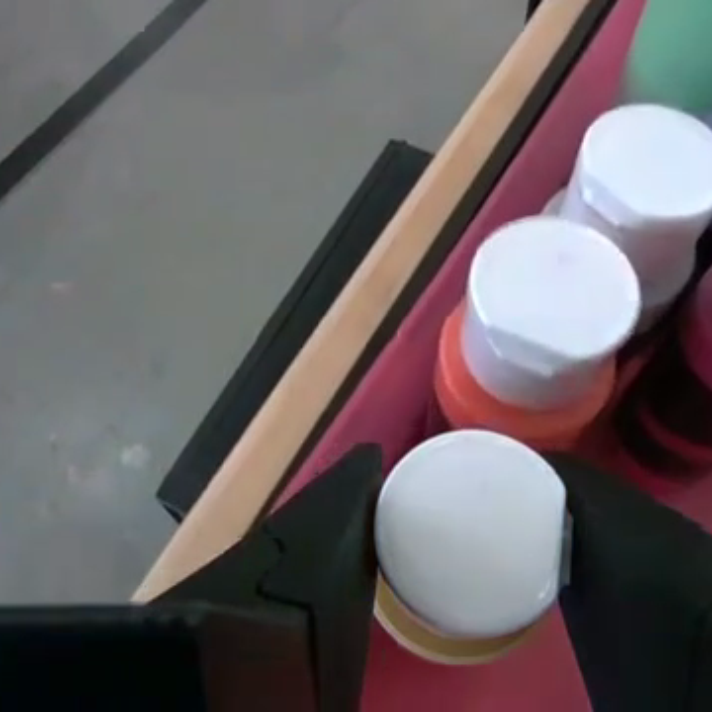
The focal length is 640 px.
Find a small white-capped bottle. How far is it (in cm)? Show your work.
Location: (469, 538)
Endpoints: (470, 430), (470, 639)
Apparent span = 639 - 430 = 209 px
True span ≈ 2.7 cm
Depth = focal length × true span / apparent span = 640 × 2.7 / 209 = 8.3 cm
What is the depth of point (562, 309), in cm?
10.0
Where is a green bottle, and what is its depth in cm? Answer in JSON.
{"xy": [685, 48], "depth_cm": 15.7}
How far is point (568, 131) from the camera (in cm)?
18.2
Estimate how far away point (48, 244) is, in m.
1.26
